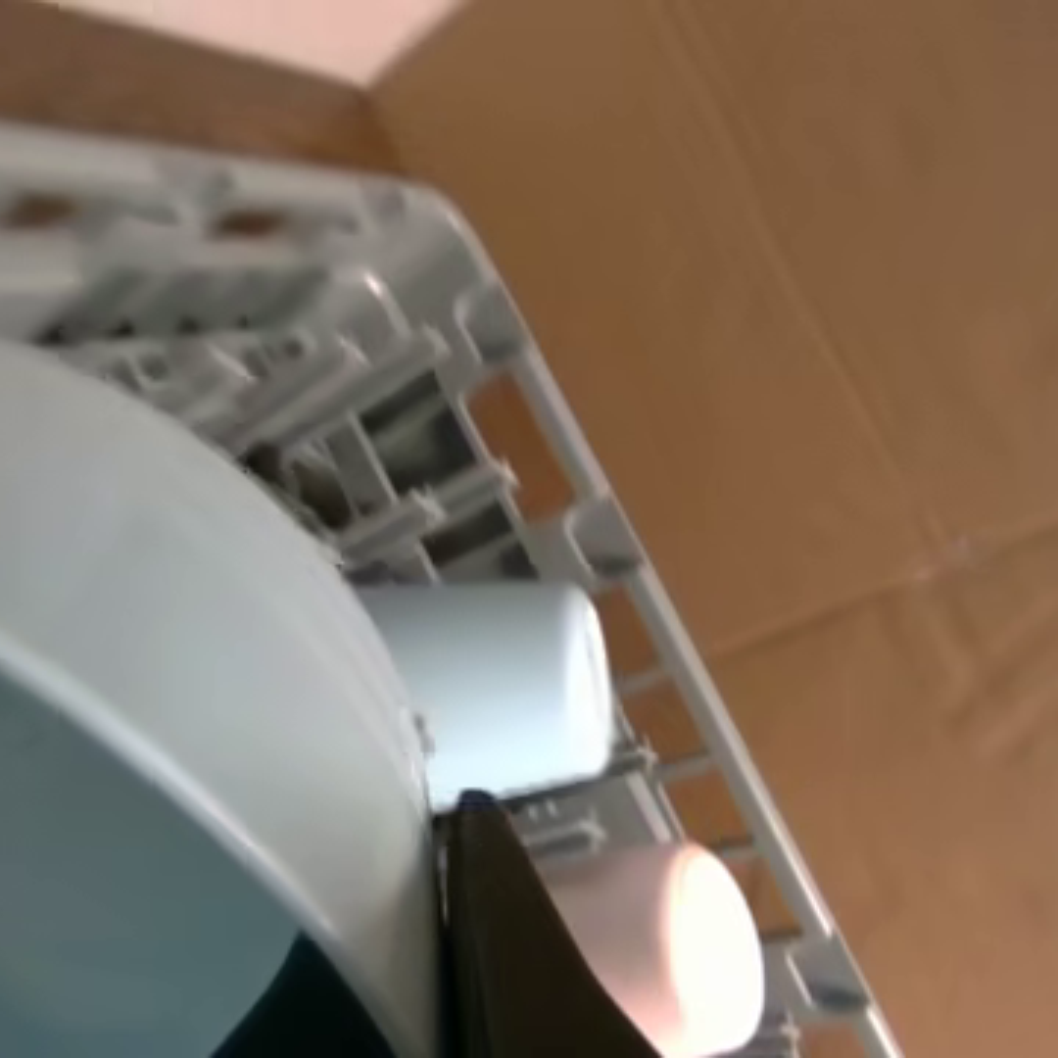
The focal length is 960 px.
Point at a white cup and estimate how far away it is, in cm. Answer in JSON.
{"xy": [495, 692], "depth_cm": 27.2}
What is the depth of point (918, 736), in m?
0.51
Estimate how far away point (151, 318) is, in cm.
31.5
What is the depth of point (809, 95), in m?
0.46
